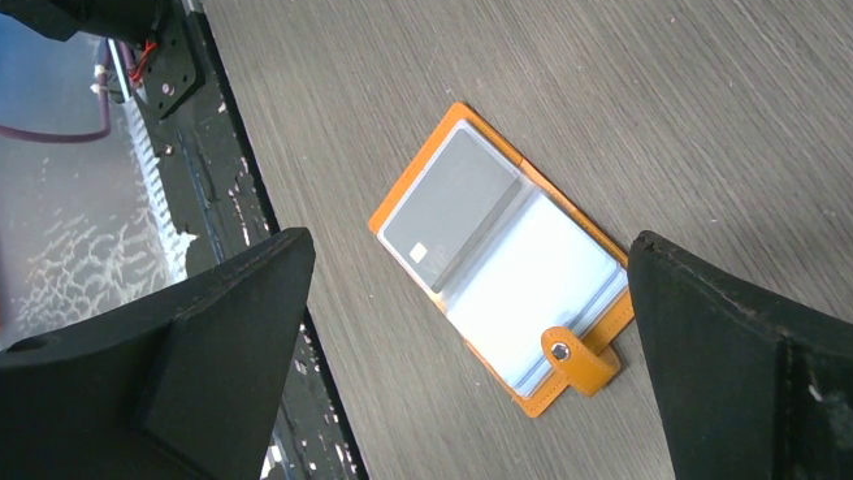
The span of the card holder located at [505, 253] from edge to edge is 9.9 cm.
